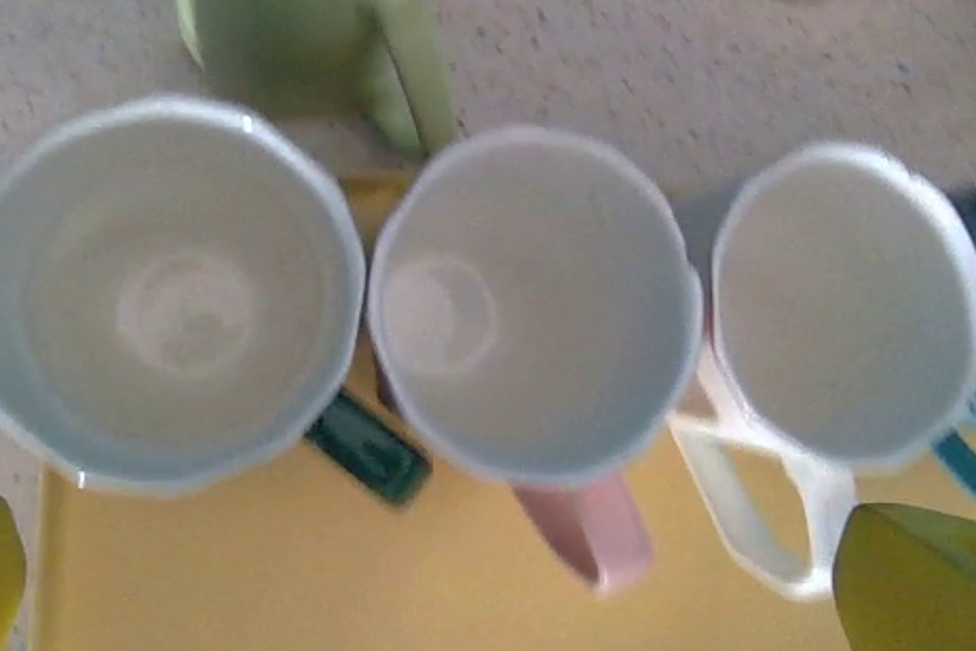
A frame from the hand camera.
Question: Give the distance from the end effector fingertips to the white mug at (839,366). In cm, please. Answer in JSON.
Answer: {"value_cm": 18.8}

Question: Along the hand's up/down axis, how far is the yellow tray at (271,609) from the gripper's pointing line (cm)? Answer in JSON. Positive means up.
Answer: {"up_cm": -16.1}

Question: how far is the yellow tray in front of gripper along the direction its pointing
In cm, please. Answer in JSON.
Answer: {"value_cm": 12.0}

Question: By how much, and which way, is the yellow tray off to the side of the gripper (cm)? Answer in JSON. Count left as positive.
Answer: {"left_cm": 5.1}

